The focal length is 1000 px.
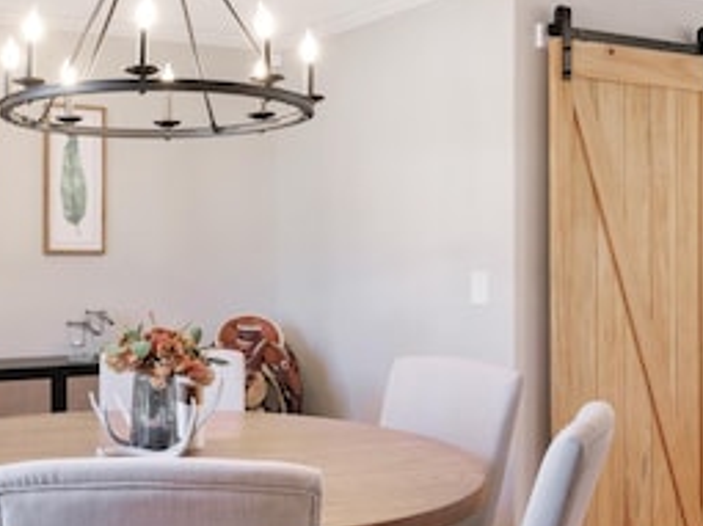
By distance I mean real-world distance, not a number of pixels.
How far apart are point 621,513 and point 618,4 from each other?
1.97m

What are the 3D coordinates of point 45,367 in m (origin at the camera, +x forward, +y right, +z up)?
(4.02, -1.27, -0.44)

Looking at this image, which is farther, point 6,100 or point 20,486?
point 6,100

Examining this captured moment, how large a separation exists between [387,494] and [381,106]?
8.67ft

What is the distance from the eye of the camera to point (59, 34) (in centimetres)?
441

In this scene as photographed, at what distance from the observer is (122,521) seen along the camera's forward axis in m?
1.41

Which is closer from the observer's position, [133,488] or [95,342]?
[133,488]

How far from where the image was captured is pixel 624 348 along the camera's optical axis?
4129mm

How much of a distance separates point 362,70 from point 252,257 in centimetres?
113

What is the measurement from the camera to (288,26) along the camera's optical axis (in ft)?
15.8

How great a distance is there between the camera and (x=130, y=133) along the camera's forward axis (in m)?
2.62

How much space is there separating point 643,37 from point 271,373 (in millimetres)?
2073

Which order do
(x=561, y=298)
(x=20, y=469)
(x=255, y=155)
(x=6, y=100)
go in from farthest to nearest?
(x=255, y=155)
(x=561, y=298)
(x=6, y=100)
(x=20, y=469)

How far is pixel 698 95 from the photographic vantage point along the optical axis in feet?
14.3

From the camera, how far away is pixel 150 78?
2.04 meters

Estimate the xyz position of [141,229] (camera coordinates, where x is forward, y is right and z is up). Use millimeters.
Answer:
(4734, -1012, 160)

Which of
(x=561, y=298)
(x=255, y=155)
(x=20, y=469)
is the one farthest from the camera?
(x=255, y=155)

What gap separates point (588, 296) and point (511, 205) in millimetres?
475

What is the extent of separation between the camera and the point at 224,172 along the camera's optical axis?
501cm

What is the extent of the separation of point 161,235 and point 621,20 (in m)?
2.19

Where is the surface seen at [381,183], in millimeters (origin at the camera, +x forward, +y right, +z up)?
(4454, 112, 346)

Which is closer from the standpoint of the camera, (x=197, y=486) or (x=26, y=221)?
(x=197, y=486)

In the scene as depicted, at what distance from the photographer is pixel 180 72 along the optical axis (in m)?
4.92
